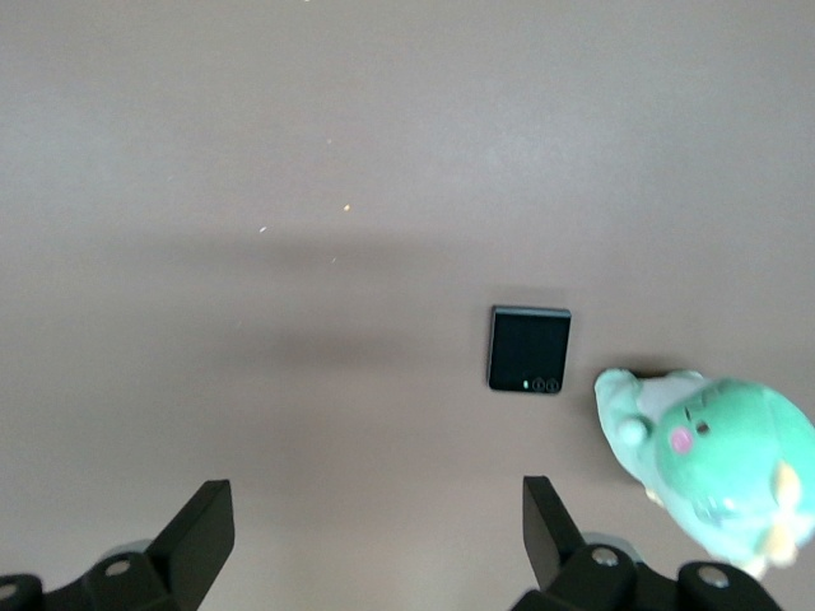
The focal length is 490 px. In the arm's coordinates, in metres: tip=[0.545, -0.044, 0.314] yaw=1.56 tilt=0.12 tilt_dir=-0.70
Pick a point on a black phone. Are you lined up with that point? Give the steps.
Black phone: pixel (530, 336)
Going straight down, the gripper lands at: (420, 301)
Gap right in the image: about 0.103 m
Gap up in the image: about -0.033 m
Image right, in the arm's axes = (cos(yaw), sin(yaw)) = (cos(1.56), sin(1.56)) = (0.011, 1.000)
Image up, in the arm's axes = (-sin(yaw), cos(yaw)) = (-1.000, 0.011)
Move = gap right * image right + gap up * image up = 0.103 * (0.011, 1.000) + (-0.033) * (-1.000, 0.011) = (0.034, 0.103) m
New position = tip + move = (0.545, -0.044) + (0.034, 0.103) = (0.579, 0.059) m
Length of the move = sqrt(0.034^2 + 0.103^2) = 0.108 m
Lined up (within 0.02 m)? 0.108 >= 0.02, so no
